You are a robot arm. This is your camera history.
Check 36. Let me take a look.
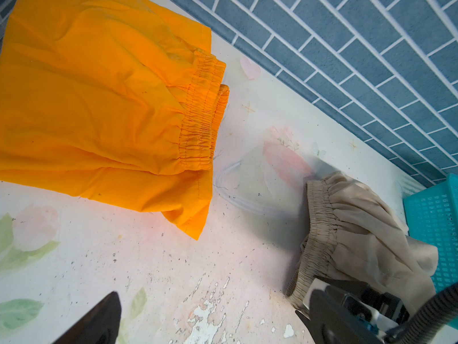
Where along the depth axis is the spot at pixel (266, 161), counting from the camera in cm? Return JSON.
{"result_cm": 38}
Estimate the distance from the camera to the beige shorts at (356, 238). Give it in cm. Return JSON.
{"result_cm": 31}
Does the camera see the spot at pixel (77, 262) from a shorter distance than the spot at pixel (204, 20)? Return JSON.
{"result": true}
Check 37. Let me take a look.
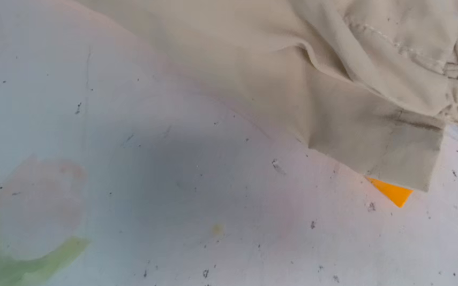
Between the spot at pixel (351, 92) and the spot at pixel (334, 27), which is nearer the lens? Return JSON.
{"result": "spot at pixel (334, 27)"}
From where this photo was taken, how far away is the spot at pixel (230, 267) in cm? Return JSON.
{"result_cm": 19}
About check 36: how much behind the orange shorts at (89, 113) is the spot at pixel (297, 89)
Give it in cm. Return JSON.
{"result_cm": 30}
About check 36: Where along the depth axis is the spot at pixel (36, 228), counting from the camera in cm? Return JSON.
{"result_cm": 19}
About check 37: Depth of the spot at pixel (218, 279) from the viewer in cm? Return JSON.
{"result_cm": 19}
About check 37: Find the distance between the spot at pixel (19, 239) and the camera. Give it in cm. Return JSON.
{"result_cm": 18}
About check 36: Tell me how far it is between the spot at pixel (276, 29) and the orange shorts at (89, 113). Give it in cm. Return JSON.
{"result_cm": 37}
